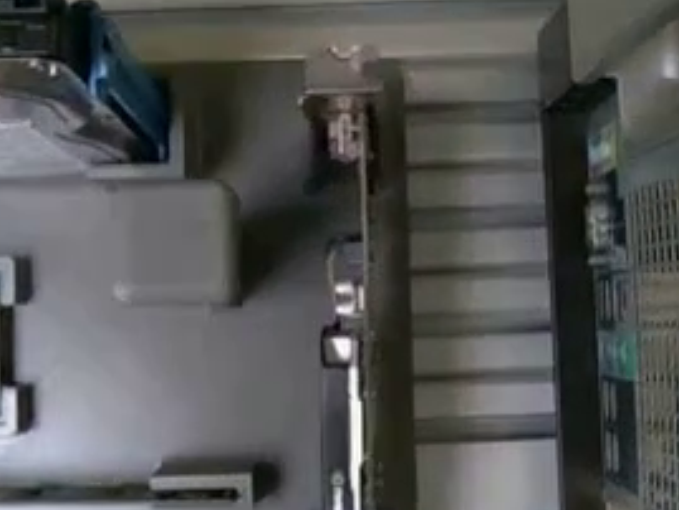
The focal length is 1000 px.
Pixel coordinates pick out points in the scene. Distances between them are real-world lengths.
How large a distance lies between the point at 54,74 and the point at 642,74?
0.168m

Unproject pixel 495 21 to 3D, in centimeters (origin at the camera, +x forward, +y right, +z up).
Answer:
(38.6, 6.0, 9.0)

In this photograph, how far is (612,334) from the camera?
34.5 centimetres

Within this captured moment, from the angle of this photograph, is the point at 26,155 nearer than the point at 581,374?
Yes

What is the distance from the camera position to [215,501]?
0.344 metres

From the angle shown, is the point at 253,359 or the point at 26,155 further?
the point at 253,359

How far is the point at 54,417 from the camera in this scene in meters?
0.363

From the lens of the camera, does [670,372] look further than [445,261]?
No

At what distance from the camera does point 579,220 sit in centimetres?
36.3

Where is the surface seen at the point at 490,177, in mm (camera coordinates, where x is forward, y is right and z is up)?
(383, 58, 29)

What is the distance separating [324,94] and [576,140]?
142 mm

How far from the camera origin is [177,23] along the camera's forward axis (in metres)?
0.384

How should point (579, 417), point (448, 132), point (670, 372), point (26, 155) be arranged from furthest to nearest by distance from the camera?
point (448, 132) > point (579, 417) > point (26, 155) > point (670, 372)

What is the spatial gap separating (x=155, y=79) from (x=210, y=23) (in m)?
0.074

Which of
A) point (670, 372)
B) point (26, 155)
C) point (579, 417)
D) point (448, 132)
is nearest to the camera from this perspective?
point (670, 372)

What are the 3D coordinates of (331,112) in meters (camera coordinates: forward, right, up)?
(0.293, -0.002, 0.042)

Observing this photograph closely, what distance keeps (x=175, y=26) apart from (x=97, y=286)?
0.105m

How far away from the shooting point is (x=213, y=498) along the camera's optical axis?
345mm

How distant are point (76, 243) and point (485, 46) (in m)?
0.173

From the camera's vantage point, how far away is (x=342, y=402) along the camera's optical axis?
29.4cm

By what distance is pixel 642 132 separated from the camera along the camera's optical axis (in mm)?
305

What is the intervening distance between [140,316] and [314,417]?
74 millimetres

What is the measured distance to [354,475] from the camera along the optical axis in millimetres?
293
